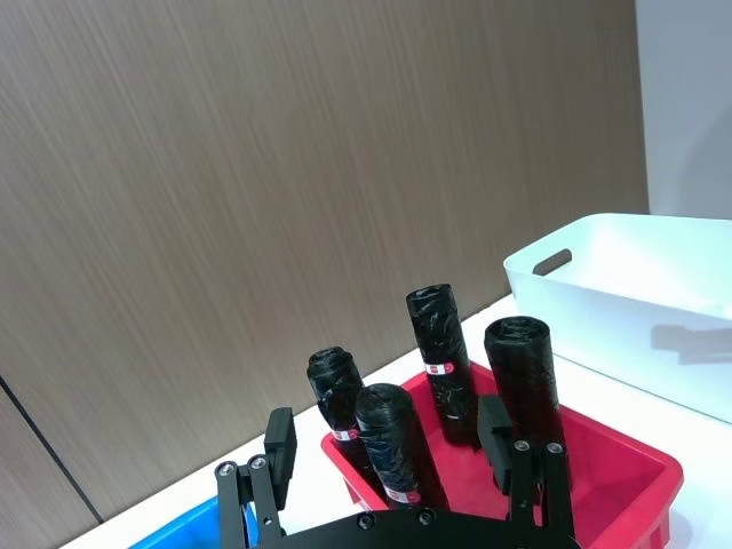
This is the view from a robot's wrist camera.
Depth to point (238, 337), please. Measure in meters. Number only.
0.551
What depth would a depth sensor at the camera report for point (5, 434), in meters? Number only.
0.457
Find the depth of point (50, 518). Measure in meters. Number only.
0.490
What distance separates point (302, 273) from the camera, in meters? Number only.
0.573
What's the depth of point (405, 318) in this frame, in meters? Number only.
0.658
